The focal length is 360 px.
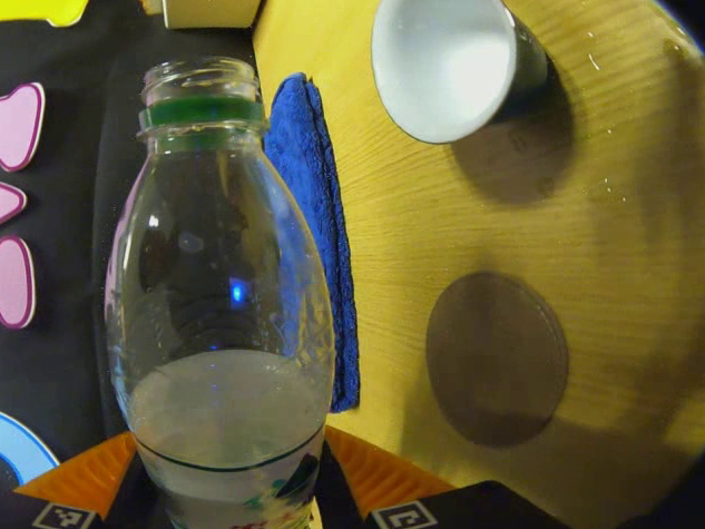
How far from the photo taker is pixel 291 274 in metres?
0.079

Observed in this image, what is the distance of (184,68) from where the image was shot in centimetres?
6.7

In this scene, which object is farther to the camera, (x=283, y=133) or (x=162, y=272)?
(x=283, y=133)

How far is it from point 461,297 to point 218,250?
11.5cm

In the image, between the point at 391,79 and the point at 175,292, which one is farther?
the point at 391,79

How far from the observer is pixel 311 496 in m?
0.099

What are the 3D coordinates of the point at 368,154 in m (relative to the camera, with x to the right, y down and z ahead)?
(0.013, -0.078, 0.222)

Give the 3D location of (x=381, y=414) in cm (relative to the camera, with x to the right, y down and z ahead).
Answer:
(2.5, 10.7, 21.5)

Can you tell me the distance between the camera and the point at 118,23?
0.376 m

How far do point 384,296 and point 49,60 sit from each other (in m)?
0.592

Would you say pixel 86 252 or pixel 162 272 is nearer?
pixel 162 272

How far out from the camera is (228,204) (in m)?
0.072

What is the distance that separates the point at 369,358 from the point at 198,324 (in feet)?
0.598

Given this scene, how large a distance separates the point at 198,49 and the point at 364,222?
19.29 inches

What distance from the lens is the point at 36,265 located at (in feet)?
0.996

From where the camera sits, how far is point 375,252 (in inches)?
8.94

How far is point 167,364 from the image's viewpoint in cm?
6.8

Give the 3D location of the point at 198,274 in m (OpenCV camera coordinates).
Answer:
(-0.031, 0.002, 0.068)

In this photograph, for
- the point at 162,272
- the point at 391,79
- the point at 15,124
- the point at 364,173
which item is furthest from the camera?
the point at 15,124

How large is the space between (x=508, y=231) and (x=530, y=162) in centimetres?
3.0

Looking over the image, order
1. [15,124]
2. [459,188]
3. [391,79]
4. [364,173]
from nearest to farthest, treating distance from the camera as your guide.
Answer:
[391,79] < [459,188] < [364,173] < [15,124]

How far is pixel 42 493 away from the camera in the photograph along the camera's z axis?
50mm

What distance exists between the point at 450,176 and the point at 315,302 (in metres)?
0.103
